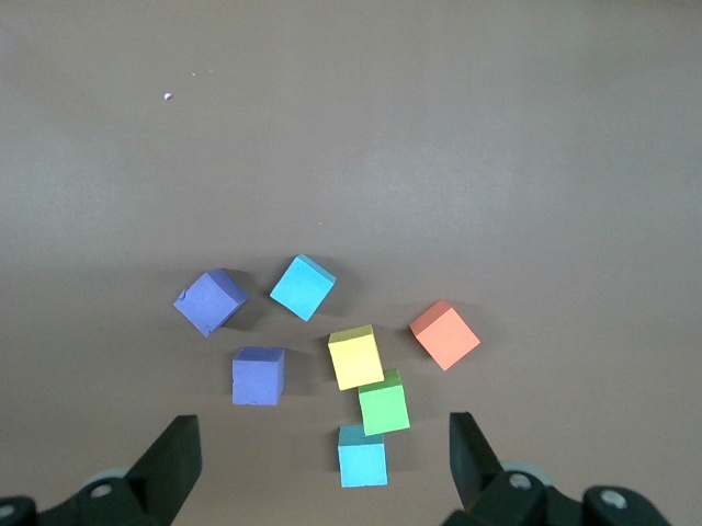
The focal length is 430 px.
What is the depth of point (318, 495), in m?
0.623
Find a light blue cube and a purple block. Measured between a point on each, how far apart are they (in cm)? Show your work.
Light blue cube: pixel (305, 284), depth ≈ 52.8 cm
Purple block: pixel (213, 298), depth ≈ 52.6 cm
Offset across the image ≈ 11.6 cm
Depth offset = 52.8 - 52.6 = 0.2 cm
Total distance = √(offset across the image² + depth offset²) = √(11.6² + 0.2²) = 11.6 cm
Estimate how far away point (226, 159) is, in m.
0.575
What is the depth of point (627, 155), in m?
0.564
